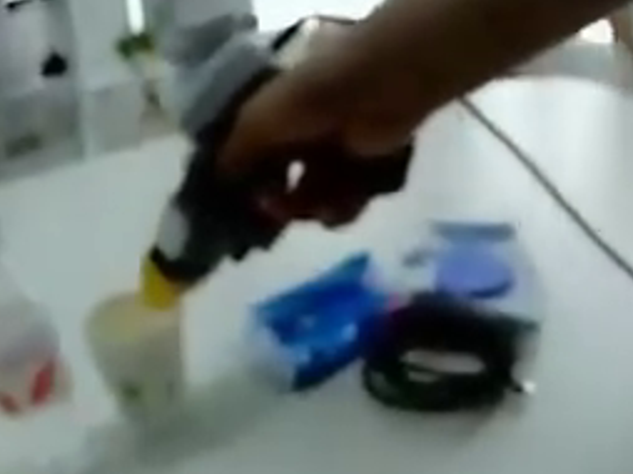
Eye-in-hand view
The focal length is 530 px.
Please tell me how long the paper cup is. [m] Just the number.
Answer:
0.089
Compute the depth of the paper cup in camera coordinates. [m] Just the number.
Answer:
0.314
